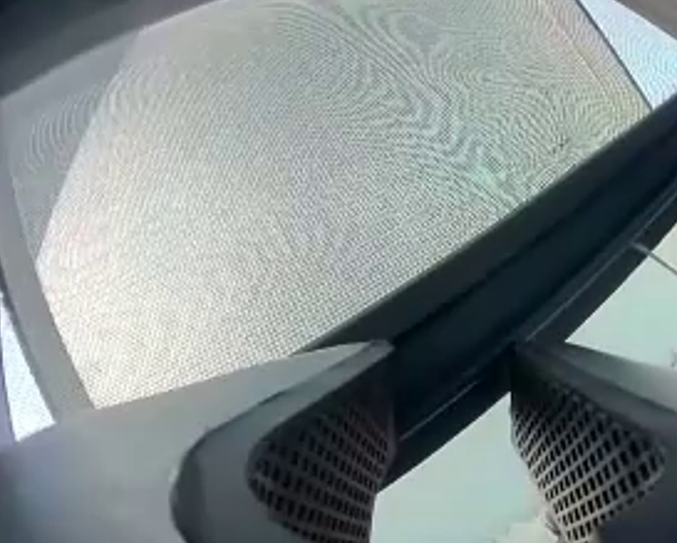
Seen from the camera, the point at (616,239) lies at a depth of one hundred eleven millimetres.
Relative to the camera, the point at (586,150) sits at a depth of four hundred four millimetres.
The z-distance from the camera to the point at (358,209) is three hundred ninety-four millimetres.
In camera coordinates, the point at (574,80) has a depth of four hundred nine millimetres.
